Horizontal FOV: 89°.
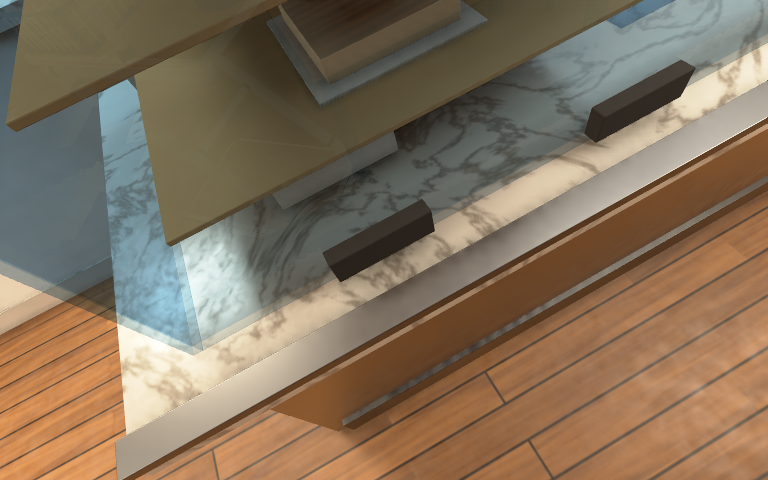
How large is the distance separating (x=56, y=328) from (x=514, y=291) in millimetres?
2090

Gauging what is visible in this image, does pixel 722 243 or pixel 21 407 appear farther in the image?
pixel 21 407

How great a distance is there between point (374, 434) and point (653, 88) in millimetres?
1250

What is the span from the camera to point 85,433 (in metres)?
1.574

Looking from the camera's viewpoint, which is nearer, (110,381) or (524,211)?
(524,211)

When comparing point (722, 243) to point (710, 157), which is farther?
point (722, 243)

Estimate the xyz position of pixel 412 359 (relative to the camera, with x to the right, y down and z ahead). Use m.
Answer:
(0.082, 0.345, 1.138)

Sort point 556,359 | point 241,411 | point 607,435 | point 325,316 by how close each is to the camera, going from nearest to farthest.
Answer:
point 241,411 → point 325,316 → point 607,435 → point 556,359

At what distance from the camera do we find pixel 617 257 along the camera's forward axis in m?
1.318

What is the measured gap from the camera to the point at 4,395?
1744 mm

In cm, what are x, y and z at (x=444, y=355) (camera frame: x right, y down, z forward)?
(19.3, 36.9, 126.0)

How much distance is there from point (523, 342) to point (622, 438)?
0.390m

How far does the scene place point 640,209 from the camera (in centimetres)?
105.5

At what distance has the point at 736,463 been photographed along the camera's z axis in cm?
112.0

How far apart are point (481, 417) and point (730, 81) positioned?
1.105 meters

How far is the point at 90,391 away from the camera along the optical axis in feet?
5.463

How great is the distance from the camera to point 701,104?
71.6 cm

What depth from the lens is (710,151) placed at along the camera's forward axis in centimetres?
64.4

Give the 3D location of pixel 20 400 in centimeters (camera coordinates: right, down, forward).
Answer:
(-157.9, 69.7, 171.4)

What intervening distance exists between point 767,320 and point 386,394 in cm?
126.4

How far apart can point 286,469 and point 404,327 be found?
41.40 inches

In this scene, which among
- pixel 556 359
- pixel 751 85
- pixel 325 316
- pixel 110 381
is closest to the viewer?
pixel 325 316

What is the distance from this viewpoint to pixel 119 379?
1666 mm
